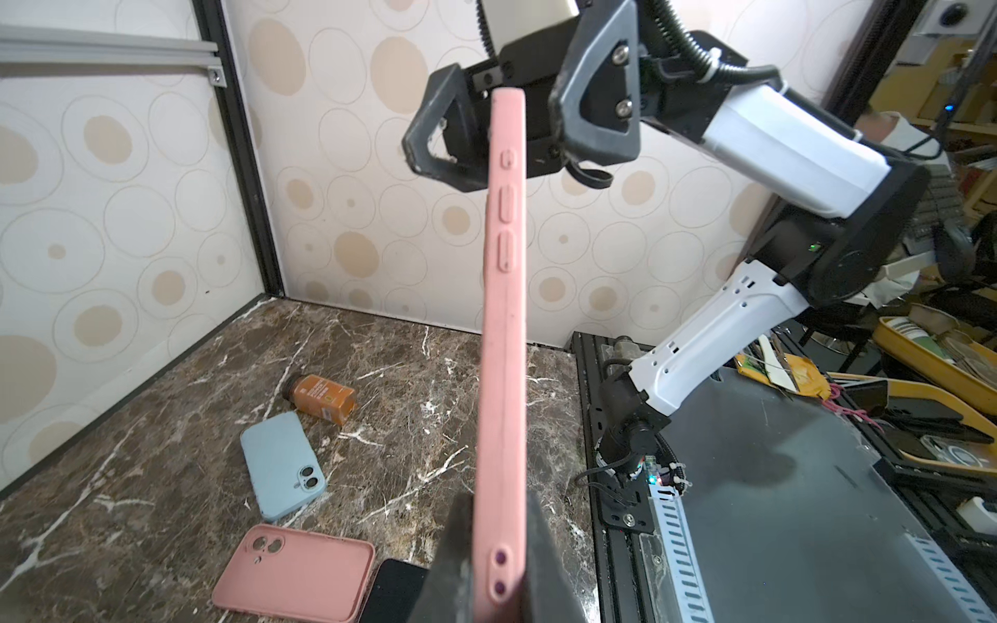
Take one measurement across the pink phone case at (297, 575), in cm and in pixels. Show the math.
True size ~ 15.2 cm
Edge pixels: (228, 563), (365, 587)
Size in pixels = sqrt((365 - 228)**2 + (587 - 563)**2) = 139 px
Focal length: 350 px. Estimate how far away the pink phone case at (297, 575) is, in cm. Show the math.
Depth = focal length * true size / size in pixels = 350 * 15.2 / 139 = 38.3 cm
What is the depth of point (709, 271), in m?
0.701
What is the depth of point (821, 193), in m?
0.306
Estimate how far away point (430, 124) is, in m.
0.175
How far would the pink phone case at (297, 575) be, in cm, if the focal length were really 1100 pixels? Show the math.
Depth = focal length * true size / size in pixels = 1100 * 15.2 / 139 = 120.3 cm
